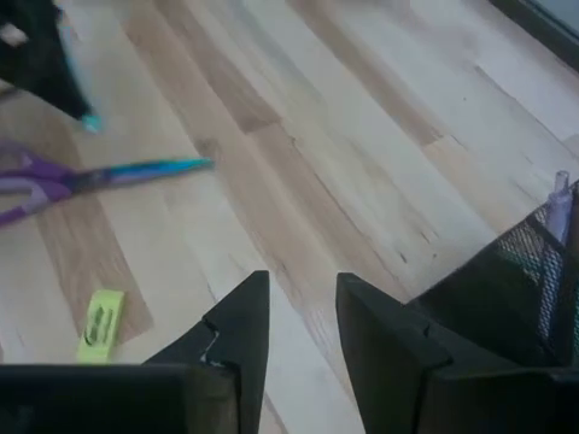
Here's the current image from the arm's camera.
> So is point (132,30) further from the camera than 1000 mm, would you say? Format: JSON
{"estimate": false}
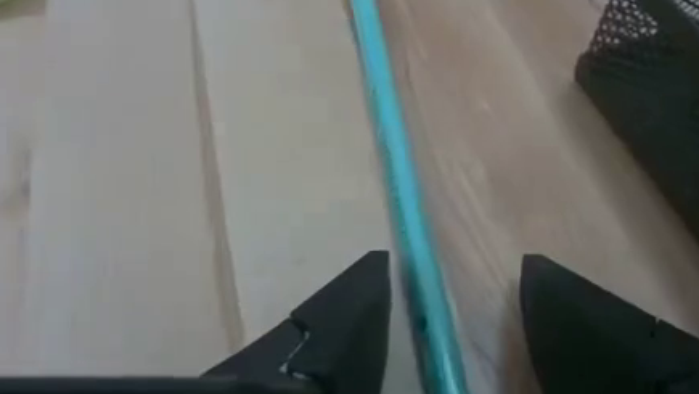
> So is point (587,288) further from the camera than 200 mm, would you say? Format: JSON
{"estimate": false}
